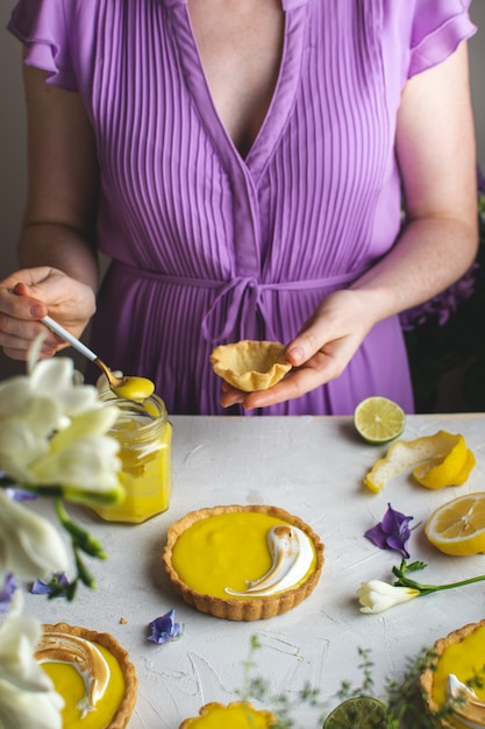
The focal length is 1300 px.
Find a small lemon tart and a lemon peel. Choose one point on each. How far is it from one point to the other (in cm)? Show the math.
Small lemon tart: at (243, 560), depth ≈ 95.3 cm
Lemon peel: at (425, 461), depth ≈ 107.1 cm
Difference in the image plane ≈ 16.2 cm
Depth difference = 107.1 - 95.3 = 11.8 cm
Distance = sqrt(difference in the image plane^2 + depth difference^2) = sqrt(16.2^2 + 11.8^2) = 20.0 cm
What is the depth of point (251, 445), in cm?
110.0
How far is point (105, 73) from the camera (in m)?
1.172
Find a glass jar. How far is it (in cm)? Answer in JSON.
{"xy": [141, 459], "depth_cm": 98.3}
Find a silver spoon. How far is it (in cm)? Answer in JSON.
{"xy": [114, 382], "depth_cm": 102.1}
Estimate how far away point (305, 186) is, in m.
1.173
